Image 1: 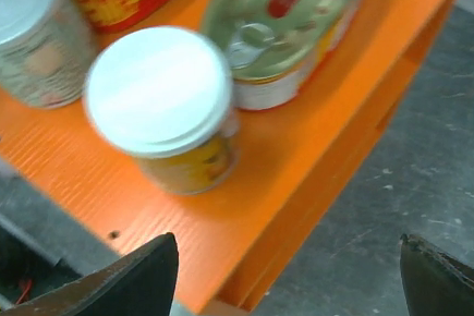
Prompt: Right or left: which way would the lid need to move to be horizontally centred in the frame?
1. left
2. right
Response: 2.

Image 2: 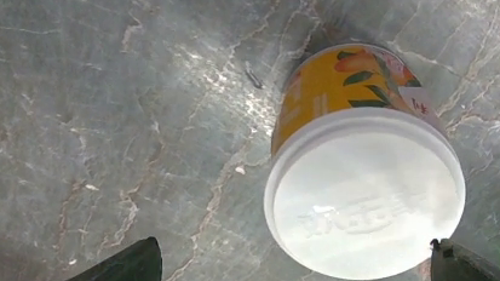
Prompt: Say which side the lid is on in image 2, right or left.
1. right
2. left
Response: 1.

